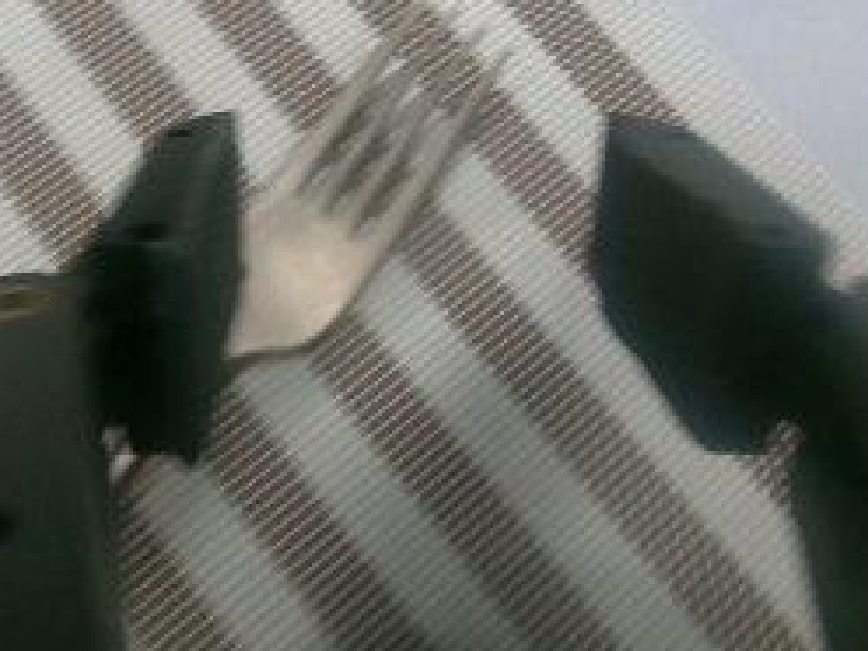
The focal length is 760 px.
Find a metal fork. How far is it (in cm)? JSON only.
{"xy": [348, 190], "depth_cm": 13.0}
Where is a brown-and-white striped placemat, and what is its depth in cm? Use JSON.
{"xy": [456, 505], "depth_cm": 12.0}
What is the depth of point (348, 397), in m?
0.122
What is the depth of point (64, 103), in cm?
13.0
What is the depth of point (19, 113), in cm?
12.9
